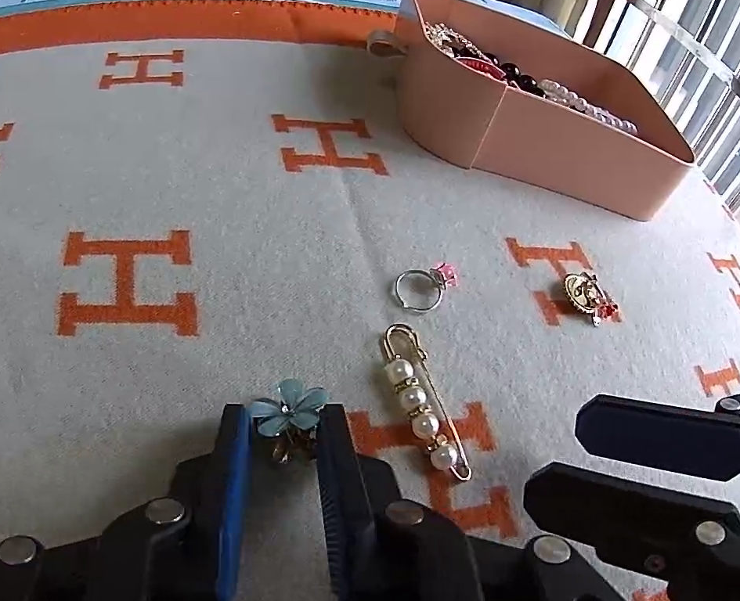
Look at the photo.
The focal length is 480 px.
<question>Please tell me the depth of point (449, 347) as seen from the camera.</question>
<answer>Roughly 0.161m.</answer>
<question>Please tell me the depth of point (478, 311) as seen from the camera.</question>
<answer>Roughly 0.173m.</answer>
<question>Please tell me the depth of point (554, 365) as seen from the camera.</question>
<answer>Roughly 0.169m.</answer>
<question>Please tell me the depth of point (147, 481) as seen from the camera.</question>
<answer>Roughly 0.110m.</answer>
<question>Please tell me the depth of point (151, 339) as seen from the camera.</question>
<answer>Roughly 0.133m.</answer>
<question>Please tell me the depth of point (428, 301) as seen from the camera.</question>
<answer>Roughly 0.170m.</answer>
